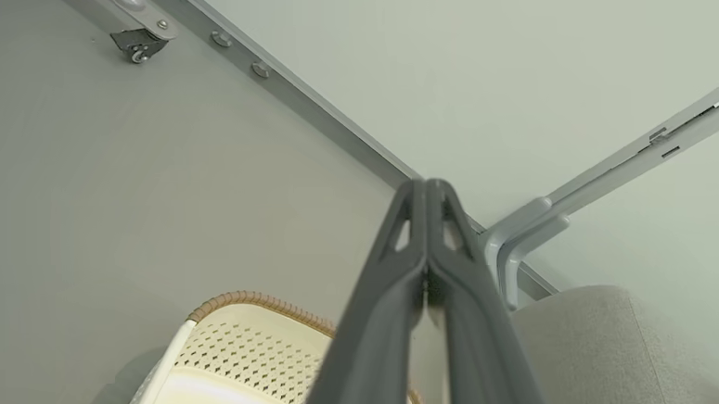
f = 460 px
| the point at [577, 284]/the point at [96, 302] closer to camera | the point at [96, 302] |
| the point at [350, 75] distance to camera | 80 centimetres |
| the point at [366, 107] depth from viewpoint | 84 centimetres |
| closer to viewer the point at [128, 18] vs the point at [463, 147] | the point at [128, 18] |
| the point at [183, 198] z-depth | 65 centimetres |
| spatial distance the point at [183, 198] to the point at [96, 302] | 17 centimetres |
